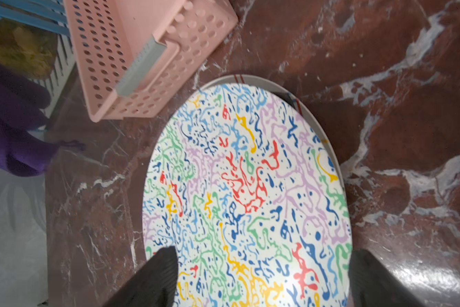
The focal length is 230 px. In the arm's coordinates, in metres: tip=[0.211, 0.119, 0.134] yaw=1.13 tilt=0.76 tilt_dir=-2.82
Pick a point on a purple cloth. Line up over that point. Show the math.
Purple cloth: at (4, 100)
Going straight down, the gripper lands at: (337, 206)
Offset right in the picture ≈ -0.369 m
Offset up in the picture ≈ 0.089 m
Picture right, in the arm's axes = (cos(yaw), sin(yaw)) = (cos(1.13), sin(1.13)) = (0.427, 0.904)
Picture up, in the arm's axes = (-sin(yaw), cos(yaw)) = (-0.904, 0.427)
Move = offset right × picture right + offset up × picture up = -0.369 × (0.427, 0.904) + 0.089 × (-0.904, 0.427) = (-0.238, -0.296) m
Target = tip + move = (0.211, 0.119) + (-0.238, -0.296) = (-0.027, -0.177) m
Length of the move = √((-0.238)² + (-0.296)²) = 0.380 m
Lined up to begin with (within 0.02 m)? 0.380 ≥ 0.02, so no
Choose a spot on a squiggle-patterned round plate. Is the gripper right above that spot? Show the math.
Squiggle-patterned round plate: at (245, 197)
Going straight down, the gripper lands at: (337, 206)
Offset right in the picture ≈ -0.089 m
Offset up in the picture ≈ -0.006 m (as if seen from straight overhead; perspective puts the point's pixel above the landing spot)
Picture right, in the arm's axes = (cos(yaw), sin(yaw)) = (cos(1.13), sin(1.13)) = (0.427, 0.904)
Picture up, in the arm's axes = (-sin(yaw), cos(yaw)) = (-0.904, 0.427)
Move = offset right × picture right + offset up × picture up = -0.089 × (0.427, 0.904) + (-0.006) × (-0.904, 0.427) = (-0.033, -0.083) m
Target = tip + move = (0.211, 0.119) + (-0.033, -0.083) = (0.178, 0.036) m
Length of the move = √((-0.033)² + (-0.083)²) = 0.089 m
Lined up (within 0.02 m)? 0.089 ≥ 0.02, so no
